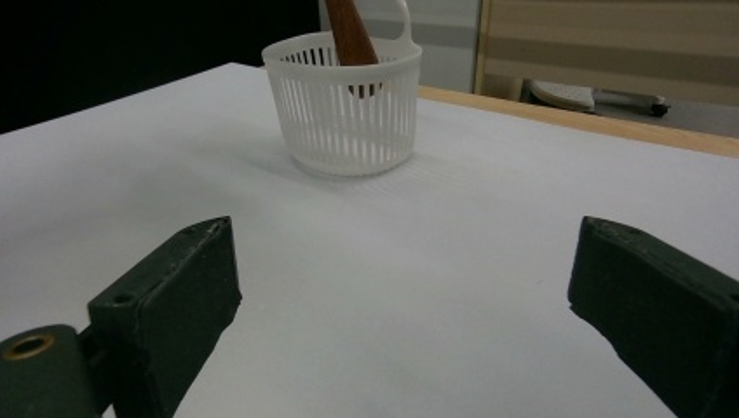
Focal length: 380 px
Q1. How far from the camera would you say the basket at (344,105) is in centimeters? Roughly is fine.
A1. 29

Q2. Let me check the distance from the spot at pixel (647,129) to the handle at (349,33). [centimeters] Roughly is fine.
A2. 33

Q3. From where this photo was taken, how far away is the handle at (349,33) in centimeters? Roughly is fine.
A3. 31

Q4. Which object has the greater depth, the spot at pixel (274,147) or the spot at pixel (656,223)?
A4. spot at pixel (274,147)

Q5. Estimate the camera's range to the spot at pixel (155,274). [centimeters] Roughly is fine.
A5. 6

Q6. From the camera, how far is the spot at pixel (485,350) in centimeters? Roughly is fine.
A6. 19

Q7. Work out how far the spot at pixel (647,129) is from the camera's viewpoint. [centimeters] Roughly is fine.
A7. 40

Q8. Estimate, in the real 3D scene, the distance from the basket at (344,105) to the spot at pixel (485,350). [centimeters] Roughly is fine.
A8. 19

